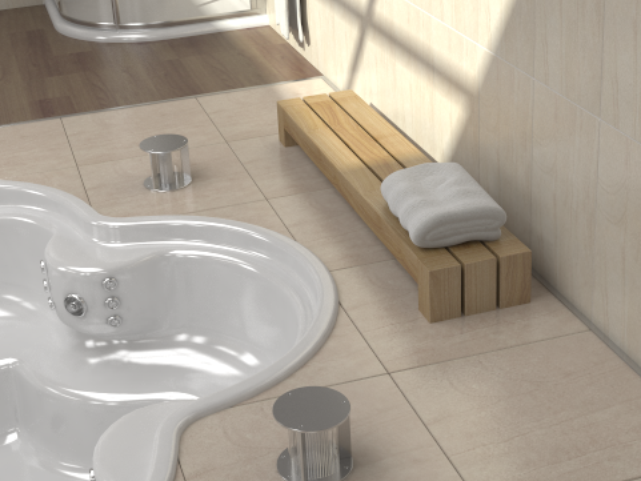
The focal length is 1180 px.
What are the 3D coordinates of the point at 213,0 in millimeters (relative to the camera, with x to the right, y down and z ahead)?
(-463, -1042, 5064)

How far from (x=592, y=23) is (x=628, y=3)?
0.50 ft

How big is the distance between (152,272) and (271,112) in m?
1.03

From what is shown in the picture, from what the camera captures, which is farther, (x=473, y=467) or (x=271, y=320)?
(x=271, y=320)

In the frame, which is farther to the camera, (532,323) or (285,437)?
(532,323)

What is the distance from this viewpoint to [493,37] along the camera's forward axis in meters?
2.98

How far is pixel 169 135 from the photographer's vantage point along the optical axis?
364 centimetres

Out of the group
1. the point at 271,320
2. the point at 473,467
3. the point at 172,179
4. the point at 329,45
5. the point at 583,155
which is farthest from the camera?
the point at 329,45

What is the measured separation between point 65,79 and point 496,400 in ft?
8.82

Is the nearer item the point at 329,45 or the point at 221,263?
the point at 221,263

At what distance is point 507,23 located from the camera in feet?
9.50

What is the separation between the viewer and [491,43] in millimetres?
3005

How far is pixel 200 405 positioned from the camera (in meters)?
2.51

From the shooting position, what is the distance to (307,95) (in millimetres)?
4295

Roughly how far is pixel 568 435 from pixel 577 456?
0.07 m

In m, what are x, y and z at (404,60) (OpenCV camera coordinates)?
(0.26, -0.55, 3.62)

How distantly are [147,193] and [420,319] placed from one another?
3.63 feet

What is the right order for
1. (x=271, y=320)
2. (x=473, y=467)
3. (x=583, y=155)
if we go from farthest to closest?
(x=271, y=320) → (x=583, y=155) → (x=473, y=467)

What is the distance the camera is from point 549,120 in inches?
109

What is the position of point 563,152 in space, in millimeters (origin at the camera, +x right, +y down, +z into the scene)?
(559, -204, 2748)

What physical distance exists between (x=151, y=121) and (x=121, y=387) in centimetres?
114

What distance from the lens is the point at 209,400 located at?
2528 mm

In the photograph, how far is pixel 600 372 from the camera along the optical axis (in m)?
2.60
